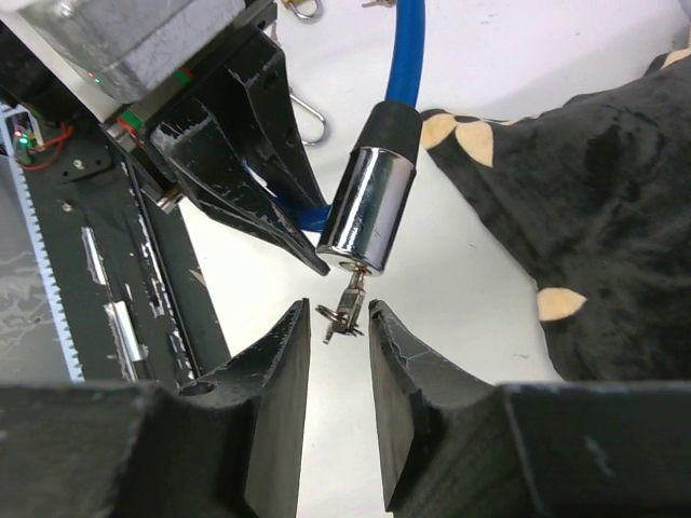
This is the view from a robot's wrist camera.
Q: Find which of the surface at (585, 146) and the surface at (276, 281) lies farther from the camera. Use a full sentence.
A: Ranking the surface at (585, 146) and the surface at (276, 281) by depth, the farther comes out as the surface at (276, 281).
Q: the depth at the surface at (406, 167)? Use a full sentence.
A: The estimated depth of the surface at (406, 167) from the camera is 14.6 cm.
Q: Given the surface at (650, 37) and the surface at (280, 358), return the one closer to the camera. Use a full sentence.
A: In the depth comparison of the surface at (650, 37) and the surface at (280, 358), the closer one is the surface at (280, 358).
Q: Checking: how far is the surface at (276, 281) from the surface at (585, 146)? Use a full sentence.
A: The surface at (276, 281) and the surface at (585, 146) sit about 33.9 cm from each other.
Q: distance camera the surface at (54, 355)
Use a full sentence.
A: From where the picture was taken, the surface at (54, 355) is about 46.6 cm away.
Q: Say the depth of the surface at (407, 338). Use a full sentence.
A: The distance from the camera to the surface at (407, 338) is 10.6 cm.
